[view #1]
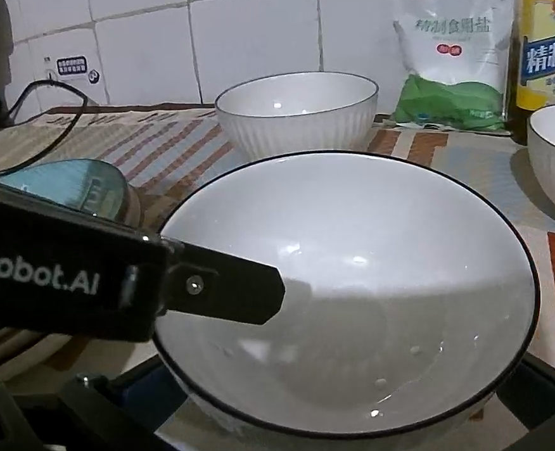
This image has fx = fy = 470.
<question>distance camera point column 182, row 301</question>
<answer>0.092 m</answer>
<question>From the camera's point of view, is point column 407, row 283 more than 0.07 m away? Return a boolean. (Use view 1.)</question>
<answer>True</answer>
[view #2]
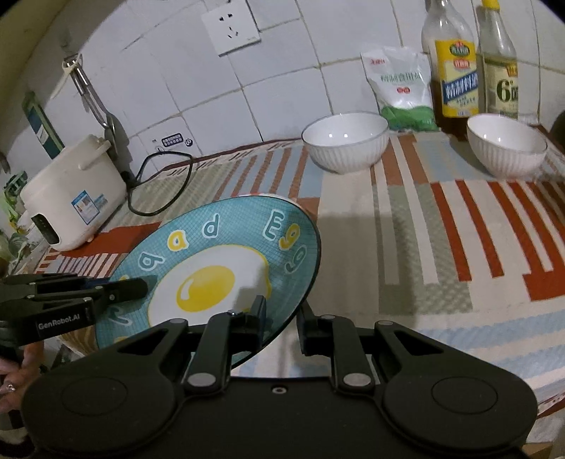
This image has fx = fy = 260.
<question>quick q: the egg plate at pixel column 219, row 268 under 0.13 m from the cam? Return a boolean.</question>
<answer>False</answer>
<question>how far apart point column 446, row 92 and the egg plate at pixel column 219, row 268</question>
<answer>0.402 m</answer>
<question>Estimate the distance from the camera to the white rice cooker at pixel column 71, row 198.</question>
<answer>0.425 m</answer>
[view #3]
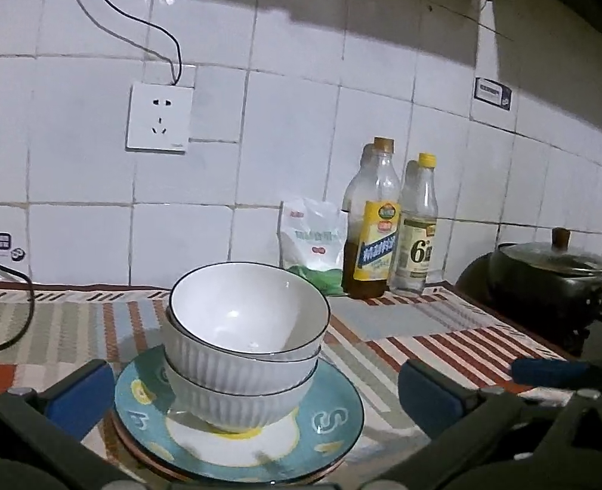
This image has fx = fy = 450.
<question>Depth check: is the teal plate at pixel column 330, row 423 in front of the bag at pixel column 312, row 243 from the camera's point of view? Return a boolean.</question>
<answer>True</answer>
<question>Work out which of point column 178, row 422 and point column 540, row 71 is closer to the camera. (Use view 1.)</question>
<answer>Point column 178, row 422</answer>
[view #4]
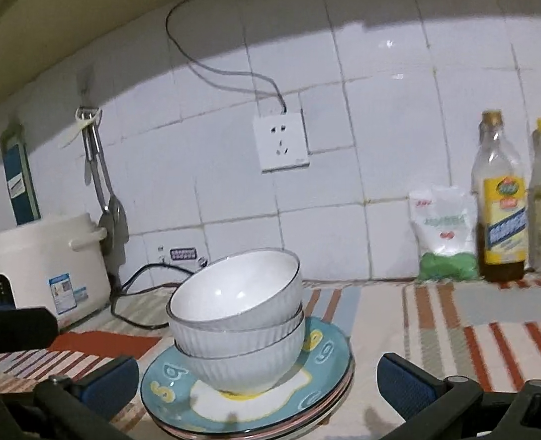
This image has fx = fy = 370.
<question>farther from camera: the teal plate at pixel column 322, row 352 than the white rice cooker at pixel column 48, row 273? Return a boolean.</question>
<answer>False</answer>
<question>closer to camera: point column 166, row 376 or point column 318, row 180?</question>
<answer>Point column 166, row 376</answer>
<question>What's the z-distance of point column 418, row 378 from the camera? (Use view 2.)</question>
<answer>0.054 m</answer>
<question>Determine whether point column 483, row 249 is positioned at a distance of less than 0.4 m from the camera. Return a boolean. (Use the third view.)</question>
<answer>False</answer>
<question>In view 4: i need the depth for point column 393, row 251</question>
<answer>0.603 m</answer>
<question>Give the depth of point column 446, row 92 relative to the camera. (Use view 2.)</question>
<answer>0.291 m</answer>
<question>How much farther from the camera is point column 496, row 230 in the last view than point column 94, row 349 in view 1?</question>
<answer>0.265 m</answer>
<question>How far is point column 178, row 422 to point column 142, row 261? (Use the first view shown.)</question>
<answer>0.119 m</answer>
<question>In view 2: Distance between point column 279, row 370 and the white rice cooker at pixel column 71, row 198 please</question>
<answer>0.540 m</answer>
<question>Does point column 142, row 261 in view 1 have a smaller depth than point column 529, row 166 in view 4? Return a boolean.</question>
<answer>True</answer>
